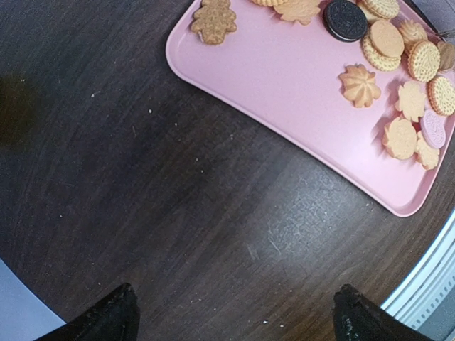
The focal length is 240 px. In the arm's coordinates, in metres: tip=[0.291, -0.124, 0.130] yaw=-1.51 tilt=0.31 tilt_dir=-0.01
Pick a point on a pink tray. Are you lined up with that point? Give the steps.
Pink tray: pixel (275, 69)
Going straight down, the gripper lands at: (233, 220)
Offset right in the picture ≈ 0.036 m
Offset up in the picture ≈ 0.136 m
Picture right, in the arm's axes = (cos(yaw), sin(yaw)) = (cos(-1.51), sin(-1.51)) = (0.061, -0.998)
Picture up, in the arm's axes = (-sin(yaw), cos(yaw)) = (0.998, 0.061)
Move = offset right × picture right + offset up × picture up = 0.036 × (0.061, -0.998) + 0.136 × (0.998, 0.061) = (0.138, -0.028) m
Goal = tip + move = (0.291, -0.124) + (0.138, -0.028) = (0.429, -0.152) m
Length of the move = √(0.138² + (-0.028)²) = 0.141 m
Lined up (within 0.02 m)? 0.141 ≥ 0.02, so no
